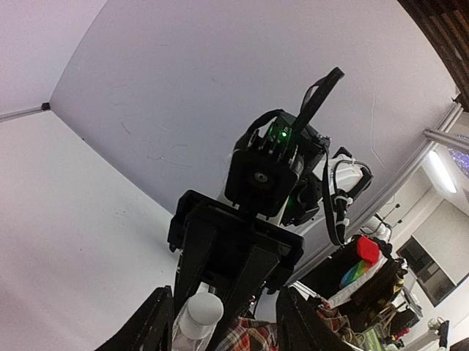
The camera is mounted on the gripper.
### Please tell me how far I should go up or down in the end effector's frame to center on the white cylindrical cap at <202, 314>.
down 5 millimetres

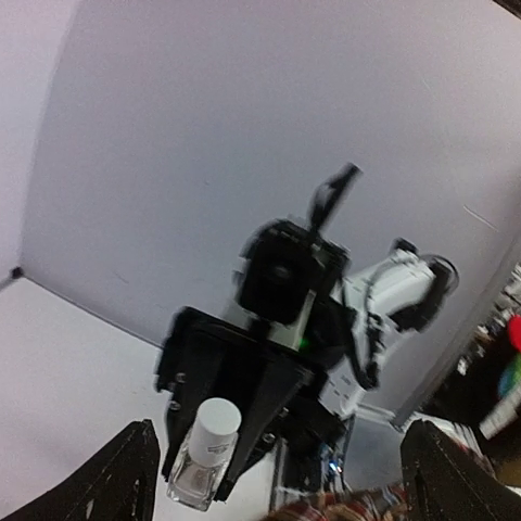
### Please tell me how far I should go up or down in the end effector's frame to center on the small bottle at <205, 450>.
a: up 31 millimetres b: down 31 millimetres
b

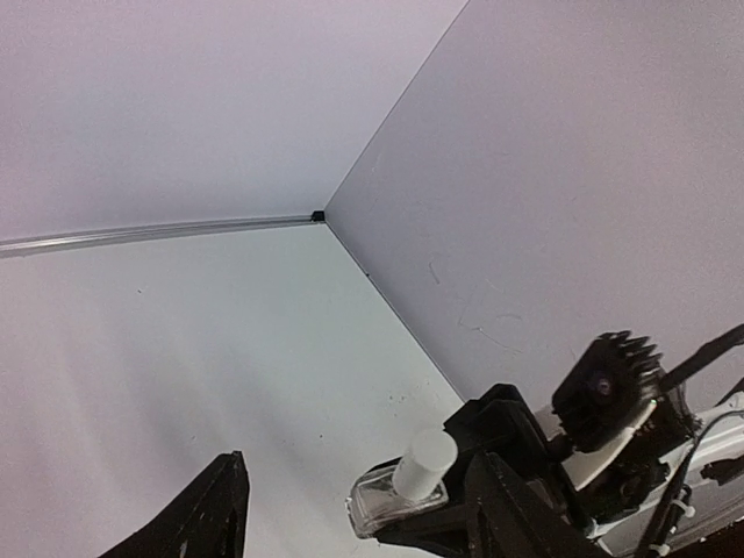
### Please tell me how far I should go up or down in the end effector's frame to center on the small bottle at <407, 488>.
a: down 39 millimetres b: up 39 millimetres
a

